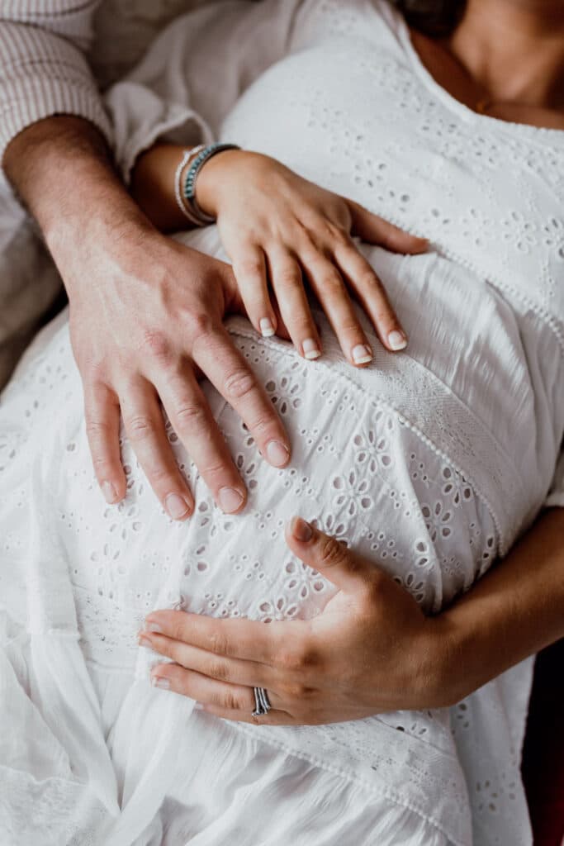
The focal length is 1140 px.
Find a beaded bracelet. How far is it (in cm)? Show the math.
Position in the image: (194, 177)
Edges: (191, 215), (211, 144)
Apparent size = √((211 − 191)² + (215 − 144)²) = 74 px
Actual size ≈ 5.0 cm
Distance = focal length × actual size ÷ apparent size = 1140 × 5.0 ÷ 74 = 77.0 cm
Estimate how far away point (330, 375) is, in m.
0.67
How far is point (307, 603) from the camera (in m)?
0.67
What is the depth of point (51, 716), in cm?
65.3
